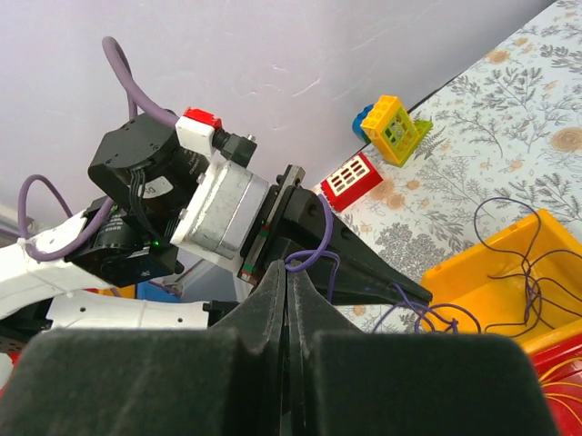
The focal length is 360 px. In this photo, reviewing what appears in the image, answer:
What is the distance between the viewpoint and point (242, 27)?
0.563m

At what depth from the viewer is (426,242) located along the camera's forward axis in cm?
51.9

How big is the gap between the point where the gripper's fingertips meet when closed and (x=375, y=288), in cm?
10.3

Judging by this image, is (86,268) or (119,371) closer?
(119,371)

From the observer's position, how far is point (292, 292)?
104mm

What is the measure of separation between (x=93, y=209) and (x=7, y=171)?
0.467m

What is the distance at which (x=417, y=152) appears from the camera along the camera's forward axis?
0.612 metres

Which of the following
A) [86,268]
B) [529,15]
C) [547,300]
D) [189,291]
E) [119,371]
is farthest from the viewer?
[189,291]

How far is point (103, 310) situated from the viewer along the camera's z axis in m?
0.448

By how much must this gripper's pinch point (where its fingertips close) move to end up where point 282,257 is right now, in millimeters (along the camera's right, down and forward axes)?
(-4, 1, 54)

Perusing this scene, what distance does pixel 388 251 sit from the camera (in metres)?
0.550

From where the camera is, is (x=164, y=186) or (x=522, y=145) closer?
(x=164, y=186)

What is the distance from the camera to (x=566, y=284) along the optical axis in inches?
15.01

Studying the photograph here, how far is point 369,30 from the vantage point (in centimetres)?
60.9

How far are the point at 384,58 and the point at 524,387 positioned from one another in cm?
70.9

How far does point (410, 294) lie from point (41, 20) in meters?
0.605

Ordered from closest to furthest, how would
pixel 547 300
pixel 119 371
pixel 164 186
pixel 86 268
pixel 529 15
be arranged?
pixel 119 371 → pixel 164 186 → pixel 86 268 → pixel 547 300 → pixel 529 15

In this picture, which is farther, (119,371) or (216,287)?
(216,287)

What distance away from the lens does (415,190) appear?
0.577 meters

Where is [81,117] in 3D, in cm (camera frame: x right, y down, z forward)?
(-35.4, -17.6, 59.7)

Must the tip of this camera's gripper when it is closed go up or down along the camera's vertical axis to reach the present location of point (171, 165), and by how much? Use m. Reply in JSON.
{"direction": "up", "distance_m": 0.054}

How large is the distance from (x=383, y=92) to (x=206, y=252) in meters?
0.627

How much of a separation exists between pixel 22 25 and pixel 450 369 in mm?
676

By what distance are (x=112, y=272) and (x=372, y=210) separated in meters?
0.429

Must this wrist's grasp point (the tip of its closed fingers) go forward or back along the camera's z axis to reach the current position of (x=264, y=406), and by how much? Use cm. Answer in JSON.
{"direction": "back", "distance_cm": 9.0}

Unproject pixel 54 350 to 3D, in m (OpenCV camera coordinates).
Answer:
(-0.022, 0.012, 0.033)

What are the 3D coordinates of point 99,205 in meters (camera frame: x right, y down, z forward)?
(-0.168, -0.014, 0.311)
